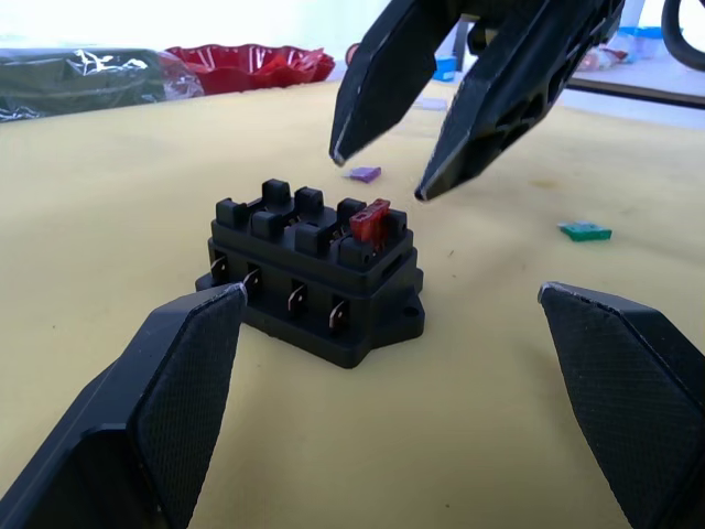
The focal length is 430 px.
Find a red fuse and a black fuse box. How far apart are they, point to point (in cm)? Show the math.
Red fuse: at (368, 220), depth ~ 12.7 cm
Black fuse box: at (334, 291), depth ~ 12.8 cm
Gap across the image ~ 2.3 cm
Depth gap = 12.8 - 12.7 = 0.1 cm
Distance = sqrt(gap across the image**2 + depth gap**2) = sqrt(2.3**2 + 0.1**2) = 2.3 cm
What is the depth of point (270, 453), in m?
0.10
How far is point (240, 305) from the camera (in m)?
0.10
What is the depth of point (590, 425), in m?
0.08
